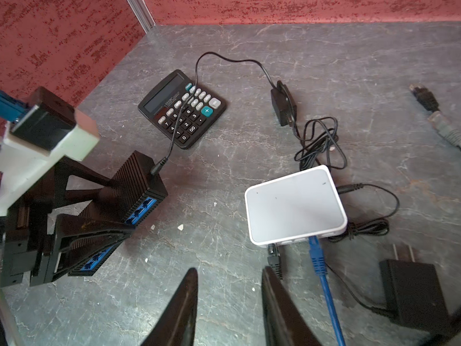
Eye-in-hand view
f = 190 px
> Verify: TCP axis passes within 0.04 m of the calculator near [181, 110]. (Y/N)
N
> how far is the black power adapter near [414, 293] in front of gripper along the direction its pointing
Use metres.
0.039 m more.
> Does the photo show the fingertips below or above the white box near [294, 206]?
In the photo, the fingertips are below the white box near [294, 206].
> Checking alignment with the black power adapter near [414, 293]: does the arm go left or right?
Right, I think.
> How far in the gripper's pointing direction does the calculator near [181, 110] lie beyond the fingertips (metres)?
0.320 m.
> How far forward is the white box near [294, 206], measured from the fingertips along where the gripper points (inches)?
Around 4.6 in forward.
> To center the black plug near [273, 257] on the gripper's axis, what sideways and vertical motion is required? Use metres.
Move the gripper 0.054 m right and 0.092 m down.
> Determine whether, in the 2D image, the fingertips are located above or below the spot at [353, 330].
In the 2D image, the fingertips are above the spot at [353, 330].
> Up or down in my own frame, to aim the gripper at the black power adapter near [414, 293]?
Shift down.
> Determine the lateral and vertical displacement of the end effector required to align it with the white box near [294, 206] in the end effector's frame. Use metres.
The in-plane displacement from the gripper axis to the white box near [294, 206] amounts to 0.079 m right and 0.049 m down.
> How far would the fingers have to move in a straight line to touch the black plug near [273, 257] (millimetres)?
138 mm in a straight line.
